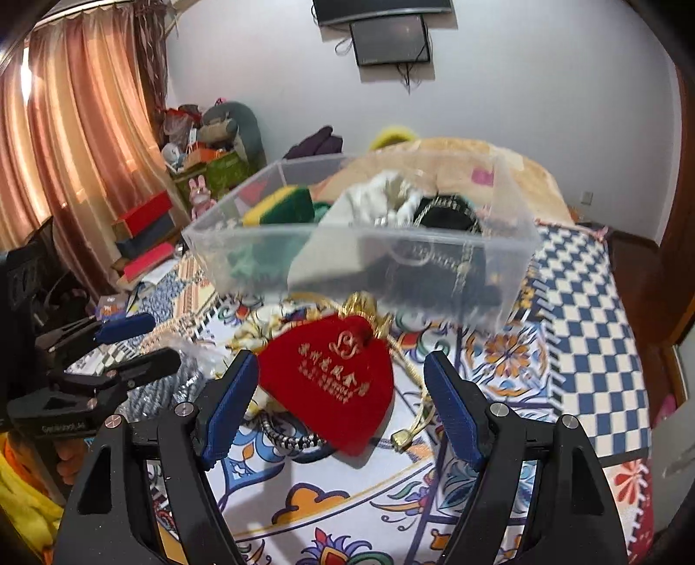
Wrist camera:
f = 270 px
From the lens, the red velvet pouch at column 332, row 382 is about 13.0 centimetres away.
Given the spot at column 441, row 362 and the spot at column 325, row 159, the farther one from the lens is the spot at column 325, row 159.
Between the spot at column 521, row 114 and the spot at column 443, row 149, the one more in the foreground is the spot at column 443, row 149.
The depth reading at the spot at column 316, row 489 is 11.2 centimetres.
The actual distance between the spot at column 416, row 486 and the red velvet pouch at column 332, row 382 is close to 7.2 centimetres.
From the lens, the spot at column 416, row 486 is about 10.3 centimetres away.
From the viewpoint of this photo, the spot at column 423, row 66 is 102.6 centimetres away.
